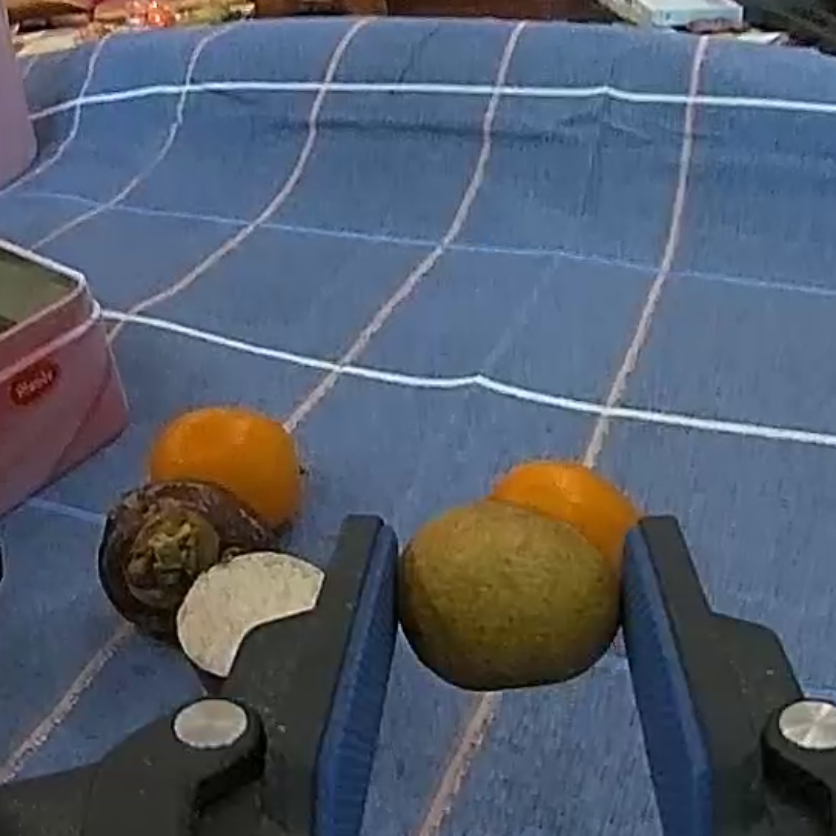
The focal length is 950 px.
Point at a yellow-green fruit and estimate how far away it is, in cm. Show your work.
Position in the image: (503, 597)
Endpoints: (509, 504), (509, 689)
Size in pixels = 689 - 504 = 185 px
Physical size ≈ 2.3 cm
Distance from the camera = focal length * physical size / size in pixels = 950 * 2.3 / 185 = 11.8 cm
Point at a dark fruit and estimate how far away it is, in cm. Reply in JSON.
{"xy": [169, 534], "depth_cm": 19.4}
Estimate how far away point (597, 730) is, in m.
0.180
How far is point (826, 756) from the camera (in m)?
0.070
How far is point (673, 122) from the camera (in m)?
0.393
